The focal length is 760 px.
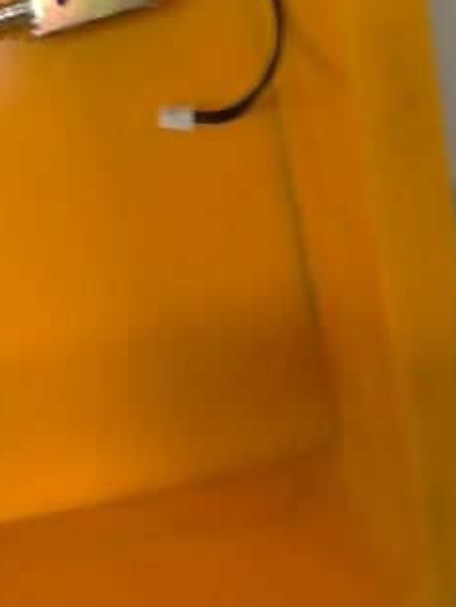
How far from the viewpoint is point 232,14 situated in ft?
0.63

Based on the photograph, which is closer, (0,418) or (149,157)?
(149,157)

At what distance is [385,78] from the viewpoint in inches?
5.73

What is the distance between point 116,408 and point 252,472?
0.152 feet

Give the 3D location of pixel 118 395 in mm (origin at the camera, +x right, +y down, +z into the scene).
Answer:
(-32, 27, 224)

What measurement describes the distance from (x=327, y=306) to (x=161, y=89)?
77mm

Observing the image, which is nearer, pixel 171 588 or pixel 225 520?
pixel 171 588

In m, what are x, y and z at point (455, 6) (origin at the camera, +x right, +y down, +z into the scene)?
(0.058, -0.076, 0.200)

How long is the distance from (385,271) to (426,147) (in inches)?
1.00

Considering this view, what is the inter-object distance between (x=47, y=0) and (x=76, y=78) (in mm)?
21

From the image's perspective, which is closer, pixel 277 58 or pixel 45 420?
pixel 277 58

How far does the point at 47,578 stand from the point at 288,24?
16.4cm

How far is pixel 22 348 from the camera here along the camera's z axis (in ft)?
0.71

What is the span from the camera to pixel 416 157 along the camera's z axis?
150 mm

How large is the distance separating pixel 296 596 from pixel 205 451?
0.06 metres

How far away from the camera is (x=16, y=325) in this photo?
21.3 centimetres

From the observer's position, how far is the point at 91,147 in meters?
0.20

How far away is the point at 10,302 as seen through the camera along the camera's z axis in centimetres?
21.1

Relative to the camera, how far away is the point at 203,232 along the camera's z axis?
0.21 meters

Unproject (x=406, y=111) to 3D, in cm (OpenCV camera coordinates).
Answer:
(3.4, -3.7, 14.8)

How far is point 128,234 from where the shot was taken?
20.8cm
